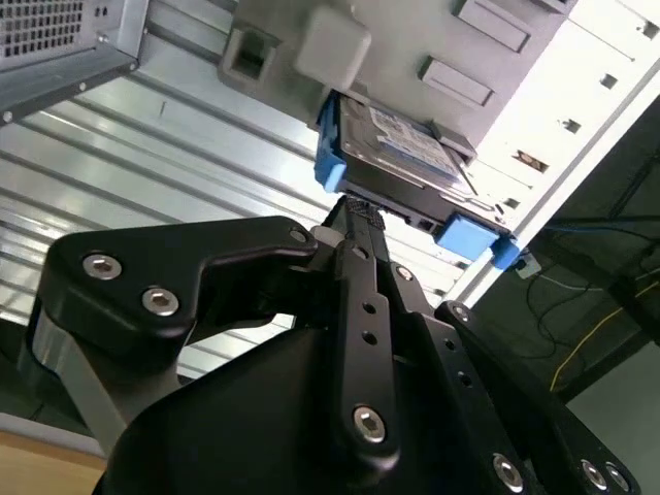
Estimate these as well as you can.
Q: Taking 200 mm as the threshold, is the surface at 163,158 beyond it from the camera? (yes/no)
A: yes
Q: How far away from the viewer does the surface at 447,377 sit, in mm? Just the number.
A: 82
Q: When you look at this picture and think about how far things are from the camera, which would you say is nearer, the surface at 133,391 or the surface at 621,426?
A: surface at 133,391
